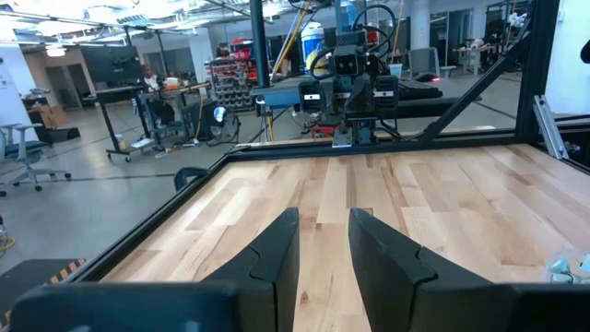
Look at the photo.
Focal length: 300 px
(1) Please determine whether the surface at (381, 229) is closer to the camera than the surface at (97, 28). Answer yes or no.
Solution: Yes.
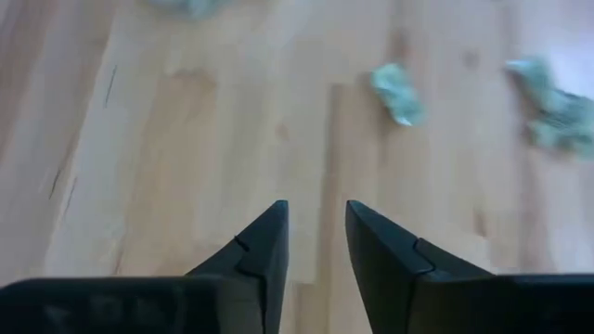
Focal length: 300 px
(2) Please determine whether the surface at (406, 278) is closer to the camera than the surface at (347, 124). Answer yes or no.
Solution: Yes.
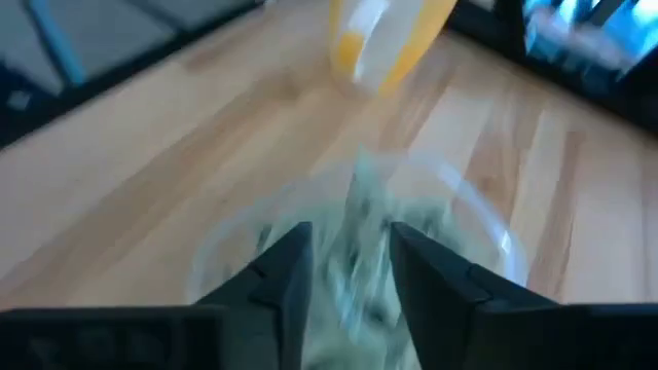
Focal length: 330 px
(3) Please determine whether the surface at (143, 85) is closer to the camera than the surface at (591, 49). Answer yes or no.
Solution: Yes.
